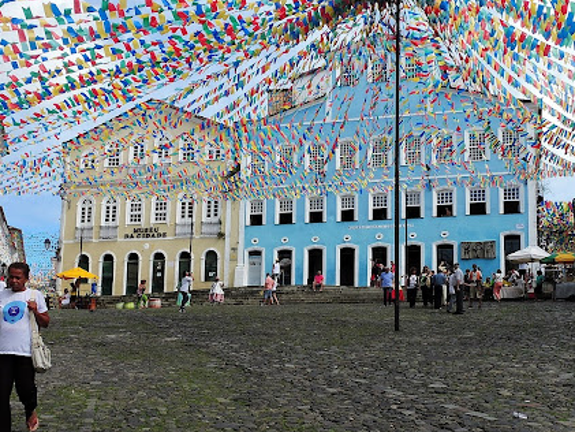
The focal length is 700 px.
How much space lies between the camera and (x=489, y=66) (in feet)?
38.4

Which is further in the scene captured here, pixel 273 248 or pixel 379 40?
pixel 273 248

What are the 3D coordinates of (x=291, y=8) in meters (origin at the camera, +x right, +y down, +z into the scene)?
(0.06, -2.89, 10.01)

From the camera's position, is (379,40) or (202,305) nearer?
(379,40)

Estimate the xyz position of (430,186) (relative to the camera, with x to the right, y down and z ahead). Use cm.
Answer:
(781, -159, 3817)

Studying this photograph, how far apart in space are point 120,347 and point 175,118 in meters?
4.75

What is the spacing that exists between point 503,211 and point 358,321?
2387 cm

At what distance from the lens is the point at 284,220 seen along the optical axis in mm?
42201

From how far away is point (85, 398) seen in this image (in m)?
6.74

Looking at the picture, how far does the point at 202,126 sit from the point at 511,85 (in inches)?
237

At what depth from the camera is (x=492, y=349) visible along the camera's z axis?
34.0ft

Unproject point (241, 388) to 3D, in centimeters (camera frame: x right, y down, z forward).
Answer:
(-48, 180, 722)

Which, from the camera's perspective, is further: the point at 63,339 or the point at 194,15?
the point at 63,339

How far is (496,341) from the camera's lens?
11.5 m

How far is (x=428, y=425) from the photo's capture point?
543cm

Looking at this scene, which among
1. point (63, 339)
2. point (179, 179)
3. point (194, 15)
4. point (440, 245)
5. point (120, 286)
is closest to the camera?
point (194, 15)

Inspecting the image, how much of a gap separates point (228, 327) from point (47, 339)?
3926 millimetres

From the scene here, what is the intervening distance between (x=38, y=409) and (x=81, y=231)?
4160 centimetres

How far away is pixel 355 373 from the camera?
8.14 metres

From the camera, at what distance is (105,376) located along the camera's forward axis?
321 inches

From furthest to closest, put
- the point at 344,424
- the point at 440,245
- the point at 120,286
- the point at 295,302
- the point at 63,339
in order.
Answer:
the point at 120,286
the point at 440,245
the point at 295,302
the point at 63,339
the point at 344,424

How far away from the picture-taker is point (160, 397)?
6.78 metres

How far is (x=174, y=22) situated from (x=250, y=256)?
112 ft
